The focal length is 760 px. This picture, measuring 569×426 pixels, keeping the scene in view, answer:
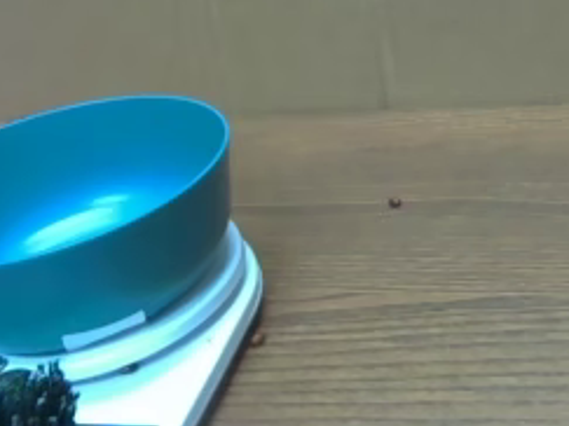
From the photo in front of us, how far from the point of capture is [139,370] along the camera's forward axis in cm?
37.7

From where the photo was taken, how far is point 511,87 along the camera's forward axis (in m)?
0.60

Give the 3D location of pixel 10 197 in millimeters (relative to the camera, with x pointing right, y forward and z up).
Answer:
(-148, 463, 10)

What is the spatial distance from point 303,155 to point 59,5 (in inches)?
10.81

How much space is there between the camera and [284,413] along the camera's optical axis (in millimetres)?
366

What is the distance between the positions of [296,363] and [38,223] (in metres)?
0.18

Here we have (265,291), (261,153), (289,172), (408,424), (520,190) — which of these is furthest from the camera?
(261,153)

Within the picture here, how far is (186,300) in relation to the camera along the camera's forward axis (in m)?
0.39

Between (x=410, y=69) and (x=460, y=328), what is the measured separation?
0.968 ft

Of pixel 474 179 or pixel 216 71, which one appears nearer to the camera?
pixel 474 179

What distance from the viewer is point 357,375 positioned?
37.5cm

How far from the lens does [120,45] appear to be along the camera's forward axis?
0.70 m

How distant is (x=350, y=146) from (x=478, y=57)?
0.419ft

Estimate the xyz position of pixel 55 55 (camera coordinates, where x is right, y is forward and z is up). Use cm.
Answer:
(-20.4, 73.6, 14.6)

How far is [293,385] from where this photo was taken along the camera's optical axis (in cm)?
38.0

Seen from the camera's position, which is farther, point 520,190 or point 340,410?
point 520,190

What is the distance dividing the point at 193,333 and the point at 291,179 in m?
0.20

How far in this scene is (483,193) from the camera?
492mm

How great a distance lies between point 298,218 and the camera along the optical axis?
1.694ft

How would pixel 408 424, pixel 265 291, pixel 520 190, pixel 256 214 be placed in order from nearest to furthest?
pixel 408 424 < pixel 265 291 < pixel 520 190 < pixel 256 214

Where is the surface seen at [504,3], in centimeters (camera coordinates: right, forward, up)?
(17.1, 56.3, 16.3)

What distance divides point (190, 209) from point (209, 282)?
5.3 cm
